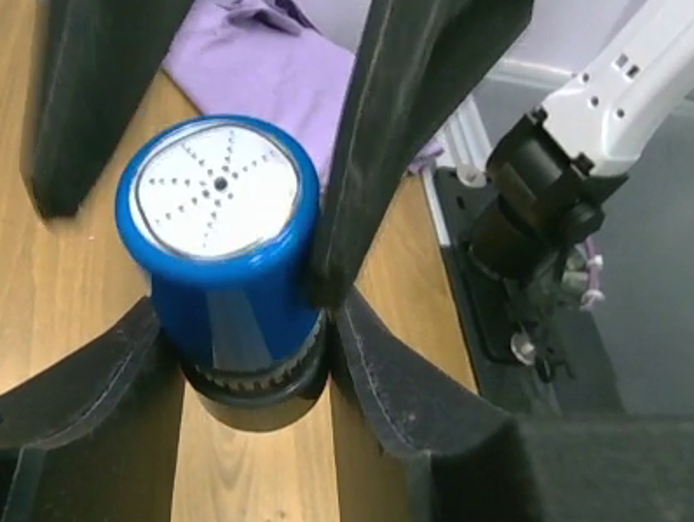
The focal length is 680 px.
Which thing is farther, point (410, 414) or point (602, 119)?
point (602, 119)

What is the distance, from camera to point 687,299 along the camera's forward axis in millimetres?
663

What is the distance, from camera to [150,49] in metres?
0.105

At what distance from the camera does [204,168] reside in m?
0.087

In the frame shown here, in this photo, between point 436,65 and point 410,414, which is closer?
point 410,414

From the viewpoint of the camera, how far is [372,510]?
7.1 cm

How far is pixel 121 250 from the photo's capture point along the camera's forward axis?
48.0 centimetres

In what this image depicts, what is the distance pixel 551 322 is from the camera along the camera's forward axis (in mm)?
580

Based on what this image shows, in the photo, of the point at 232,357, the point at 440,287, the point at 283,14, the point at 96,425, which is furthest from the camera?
the point at 283,14

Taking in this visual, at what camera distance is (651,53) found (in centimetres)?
42.6

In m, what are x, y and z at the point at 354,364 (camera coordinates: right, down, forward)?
(0.001, 0.014, 0.097)

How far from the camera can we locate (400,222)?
23.43 inches

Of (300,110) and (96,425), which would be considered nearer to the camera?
(96,425)

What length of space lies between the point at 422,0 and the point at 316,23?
2.310 feet

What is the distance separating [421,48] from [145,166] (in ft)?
0.125

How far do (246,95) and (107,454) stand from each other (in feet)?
1.795

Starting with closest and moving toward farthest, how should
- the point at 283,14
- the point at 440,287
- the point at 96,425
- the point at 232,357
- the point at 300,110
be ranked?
the point at 96,425 → the point at 232,357 → the point at 440,287 → the point at 300,110 → the point at 283,14

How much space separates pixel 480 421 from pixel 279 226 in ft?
0.104

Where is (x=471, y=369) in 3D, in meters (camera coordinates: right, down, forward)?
(0.093, 0.081, 0.533)

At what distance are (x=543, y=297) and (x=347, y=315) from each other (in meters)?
0.488

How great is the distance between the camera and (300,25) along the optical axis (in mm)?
671

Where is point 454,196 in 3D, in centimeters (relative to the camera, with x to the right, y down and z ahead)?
(9.7, -6.0, 63.2)

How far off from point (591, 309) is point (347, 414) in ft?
1.821
